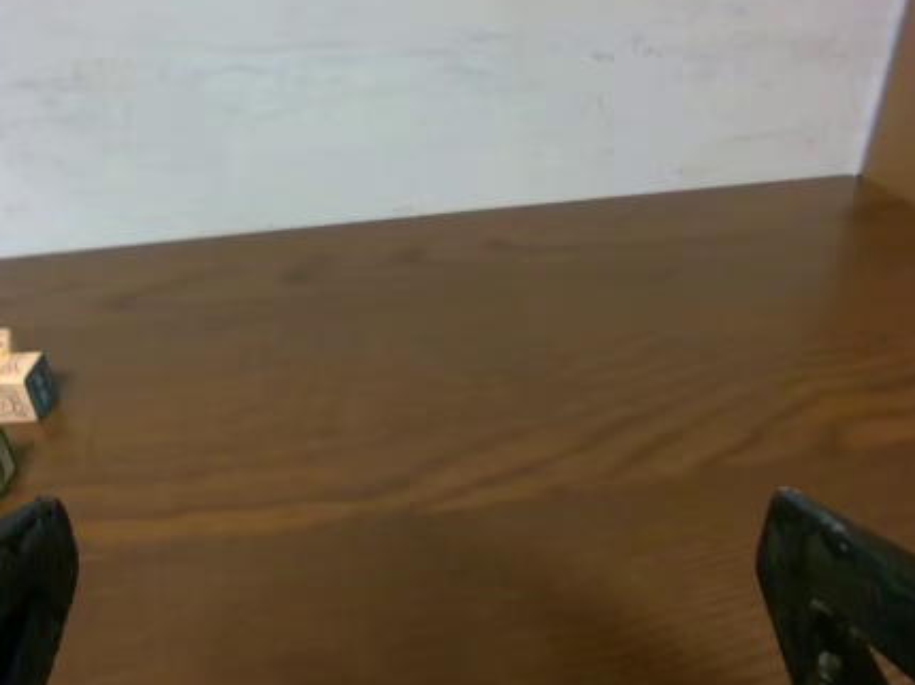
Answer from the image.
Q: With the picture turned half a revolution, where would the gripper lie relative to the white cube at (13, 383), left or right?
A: left
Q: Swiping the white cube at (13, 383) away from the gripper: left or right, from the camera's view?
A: left
